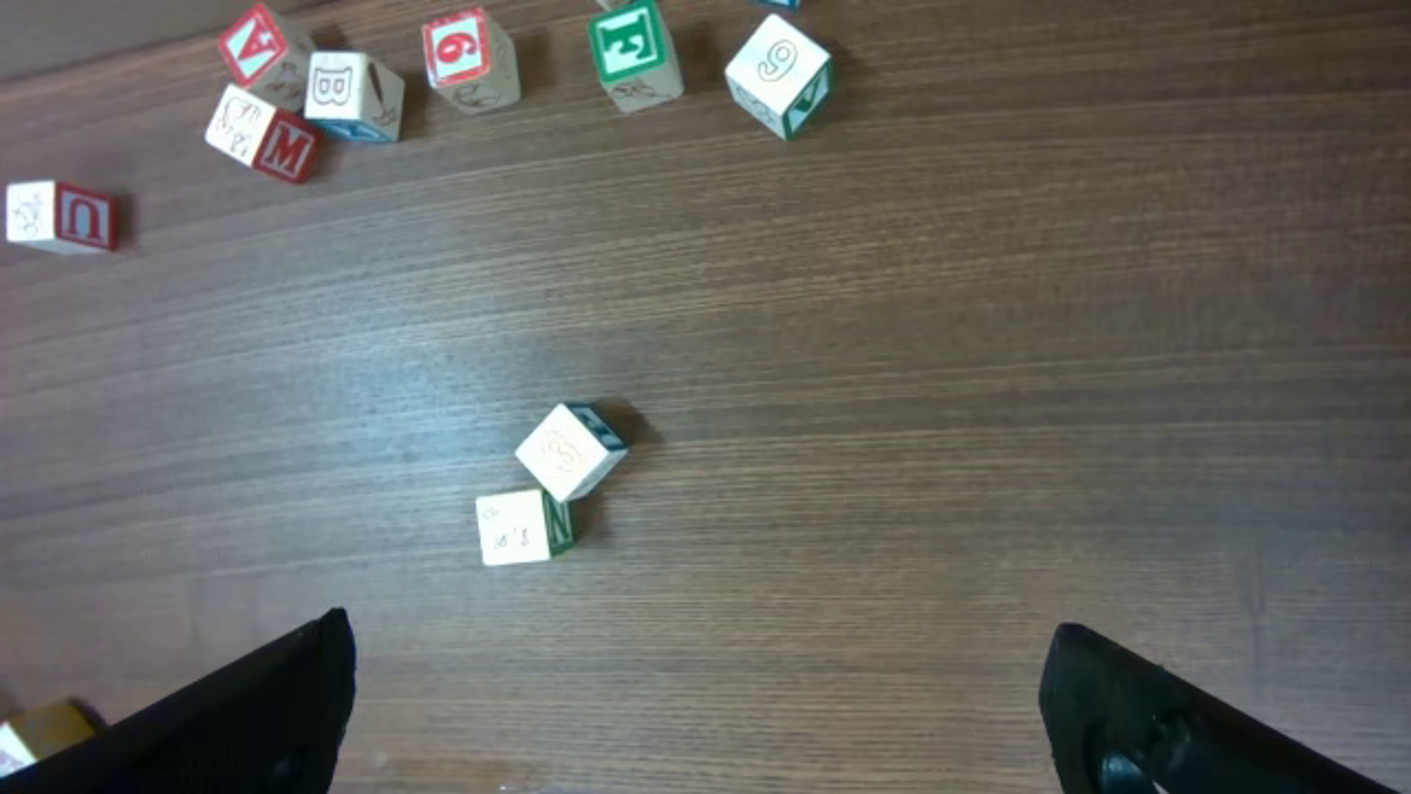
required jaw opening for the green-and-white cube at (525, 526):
3.8 cm
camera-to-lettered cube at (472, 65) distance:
30.6 cm
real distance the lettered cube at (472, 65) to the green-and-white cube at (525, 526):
19.8 cm
